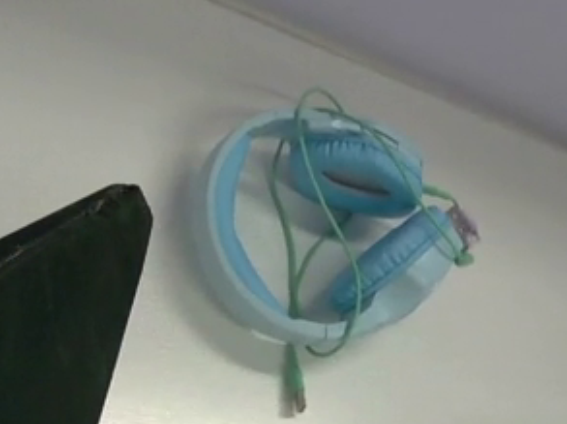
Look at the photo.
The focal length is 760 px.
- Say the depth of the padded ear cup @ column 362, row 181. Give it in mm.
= 598
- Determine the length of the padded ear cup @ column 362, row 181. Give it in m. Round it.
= 0.11
